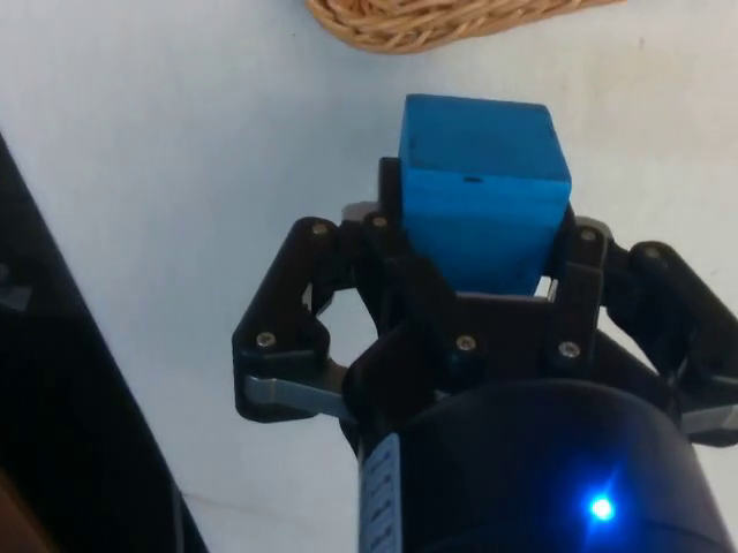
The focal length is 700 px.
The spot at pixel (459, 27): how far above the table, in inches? 2.3
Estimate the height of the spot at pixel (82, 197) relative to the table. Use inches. 0.0
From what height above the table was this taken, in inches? 12.6
